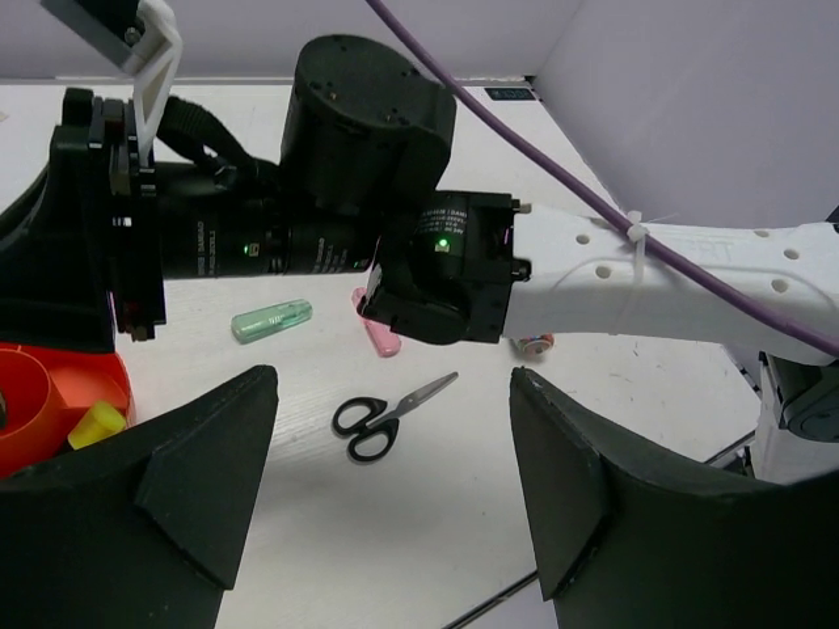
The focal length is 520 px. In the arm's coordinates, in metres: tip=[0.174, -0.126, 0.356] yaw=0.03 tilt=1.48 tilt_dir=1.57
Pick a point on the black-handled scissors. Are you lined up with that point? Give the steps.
Black-handled scissors: pixel (371, 425)
Where the gripper would land if lowered straight down: (251, 560)
Offset right in the image: about 0.094 m
Offset up in the image: about 0.129 m
Image right, in the arm's axes = (cos(yaw), sin(yaw)) = (cos(0.03), sin(0.03)) = (1.000, 0.030)
Image up, in the arm's axes = (-sin(yaw), cos(yaw)) = (-0.030, 1.000)
Move = offset right * image right + offset up * image up = 0.094 * (1.000, 0.030) + 0.129 * (-0.030, 1.000) = (0.090, 0.132) m
New position = tip + move = (0.174, -0.126) + (0.090, 0.132) = (0.264, 0.006) m
Length of the move = sqrt(0.090^2 + 0.132^2) = 0.160 m
Lined up (within 0.02 m)? 0.160 >= 0.02, so no
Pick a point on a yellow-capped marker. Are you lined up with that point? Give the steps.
Yellow-capped marker: pixel (102, 419)
Where the gripper would land if lowered straight down: (251, 560)
Offset right in the image: about -0.121 m
Offset up in the image: about 0.064 m
Image right, in the arm's axes = (cos(yaw), sin(yaw)) = (cos(0.03), sin(0.03)) = (1.000, 0.030)
Image up, in the arm's axes = (-sin(yaw), cos(yaw)) = (-0.030, 1.000)
Move = offset right * image right + offset up * image up = -0.121 * (1.000, 0.030) + 0.064 * (-0.030, 1.000) = (-0.123, 0.060) m
New position = tip + move = (0.174, -0.126) + (-0.123, 0.060) = (0.051, -0.066) m
Length of the move = sqrt((-0.123)^2 + 0.060^2) = 0.137 m
Lined up (within 0.02 m)? 0.137 >= 0.02, so no
